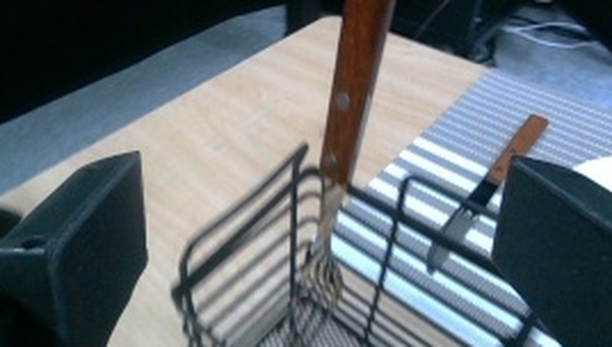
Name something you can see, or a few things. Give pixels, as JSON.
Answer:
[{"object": "wooden-handled fork", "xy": [487, 195]}]

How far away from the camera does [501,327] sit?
0.990ft

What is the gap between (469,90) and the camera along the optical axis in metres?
0.50

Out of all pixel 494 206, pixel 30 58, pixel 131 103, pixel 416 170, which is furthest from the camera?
pixel 131 103

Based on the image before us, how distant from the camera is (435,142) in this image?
0.43 metres

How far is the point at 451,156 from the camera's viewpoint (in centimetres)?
42.0

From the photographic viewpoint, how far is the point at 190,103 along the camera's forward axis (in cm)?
46.9

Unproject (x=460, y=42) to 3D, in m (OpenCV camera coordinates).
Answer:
(0.497, -0.426, 1.636)

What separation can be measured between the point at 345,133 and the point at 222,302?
0.17 meters

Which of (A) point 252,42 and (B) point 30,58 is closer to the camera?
(B) point 30,58

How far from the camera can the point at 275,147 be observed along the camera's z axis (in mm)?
424

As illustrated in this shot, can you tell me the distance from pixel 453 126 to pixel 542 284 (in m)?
0.38

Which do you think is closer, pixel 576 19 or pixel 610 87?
pixel 610 87

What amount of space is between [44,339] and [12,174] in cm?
142.2

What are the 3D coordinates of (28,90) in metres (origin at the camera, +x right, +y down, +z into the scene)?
(-0.671, -0.201, 1.148)

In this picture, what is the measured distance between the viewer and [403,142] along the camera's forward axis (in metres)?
0.43

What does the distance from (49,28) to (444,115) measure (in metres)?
1.02

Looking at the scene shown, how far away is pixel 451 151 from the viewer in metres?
0.42
